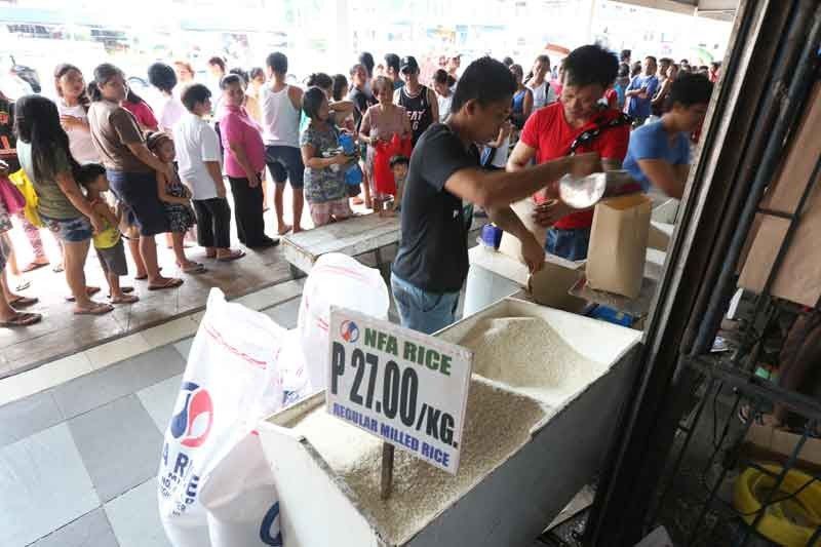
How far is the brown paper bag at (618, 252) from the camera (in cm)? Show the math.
Opposite edges: (636, 193), (623, 297)
True span ~ 37.1 cm
Span in pixels = sqrt((636 - 623)**2 + (297 - 193)**2) = 105 px
Focal length ~ 470 px
Depth = focal length * true span / span in pixels = 470 * 37.1 / 105 = 166.1 cm
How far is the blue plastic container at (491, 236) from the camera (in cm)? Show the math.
Opposite edges: (493, 223), (487, 246)
True span ~ 11.5 cm
Span in pixels = sqrt((493 - 487)**2 + (246 - 223)**2) = 24 px
Depth = focal length * true span / span in pixels = 470 * 11.5 / 24 = 225.2 cm
